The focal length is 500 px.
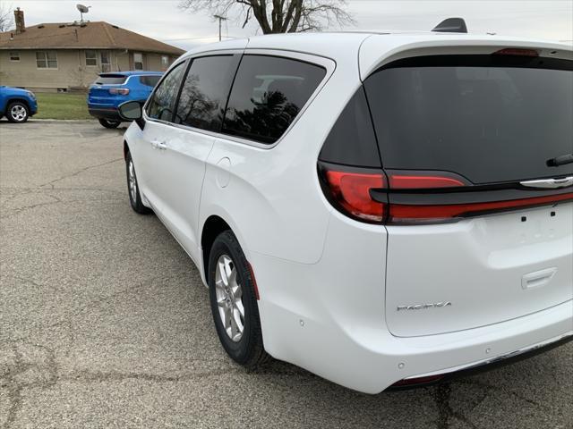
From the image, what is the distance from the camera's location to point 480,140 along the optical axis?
205 centimetres

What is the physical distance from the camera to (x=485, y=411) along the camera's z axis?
101 inches

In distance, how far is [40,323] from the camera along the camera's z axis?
10.9 feet

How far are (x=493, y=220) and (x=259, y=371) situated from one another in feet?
5.08

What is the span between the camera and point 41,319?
3.36m

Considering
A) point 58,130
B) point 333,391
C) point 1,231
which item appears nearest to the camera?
point 333,391

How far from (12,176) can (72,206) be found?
2.39 metres

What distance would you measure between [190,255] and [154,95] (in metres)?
1.88

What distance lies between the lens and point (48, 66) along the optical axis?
3984 centimetres

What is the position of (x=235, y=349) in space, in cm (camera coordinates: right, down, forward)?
(-28, 76, 283)

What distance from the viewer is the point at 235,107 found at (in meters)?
2.91

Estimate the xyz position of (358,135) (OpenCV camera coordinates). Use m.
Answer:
(0.28, -0.31, 1.96)

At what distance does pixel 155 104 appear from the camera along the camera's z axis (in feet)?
15.1

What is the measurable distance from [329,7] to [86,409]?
111 feet

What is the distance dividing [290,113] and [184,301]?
1899 millimetres

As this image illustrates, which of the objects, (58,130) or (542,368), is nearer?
(542,368)

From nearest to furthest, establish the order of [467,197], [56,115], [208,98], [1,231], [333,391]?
[467,197] → [333,391] → [208,98] → [1,231] → [56,115]

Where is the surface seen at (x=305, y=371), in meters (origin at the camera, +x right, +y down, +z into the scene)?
(0.11, 0.89, 2.87)

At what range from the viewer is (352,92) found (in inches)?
78.9

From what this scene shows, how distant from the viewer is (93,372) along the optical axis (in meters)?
2.79

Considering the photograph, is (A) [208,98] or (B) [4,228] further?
(B) [4,228]

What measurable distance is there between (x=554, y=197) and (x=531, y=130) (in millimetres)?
311

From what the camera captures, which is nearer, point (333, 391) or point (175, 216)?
point (333, 391)
